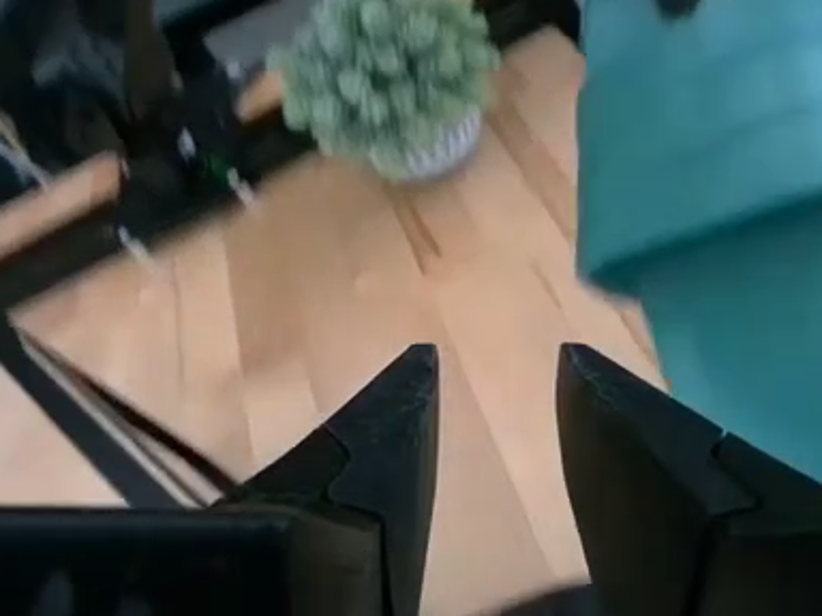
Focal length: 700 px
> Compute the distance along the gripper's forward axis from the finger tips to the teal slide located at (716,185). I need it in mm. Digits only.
100
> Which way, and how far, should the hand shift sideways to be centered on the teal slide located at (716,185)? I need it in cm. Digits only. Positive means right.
7.0
